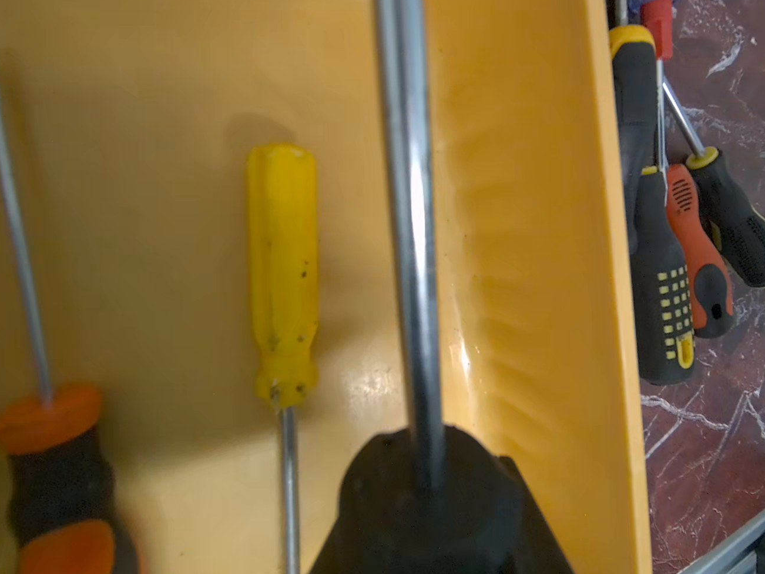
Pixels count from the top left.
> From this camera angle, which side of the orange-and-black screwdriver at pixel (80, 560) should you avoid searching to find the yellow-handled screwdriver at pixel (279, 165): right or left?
left
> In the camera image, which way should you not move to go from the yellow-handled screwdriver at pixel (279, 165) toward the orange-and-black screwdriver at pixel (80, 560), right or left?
right
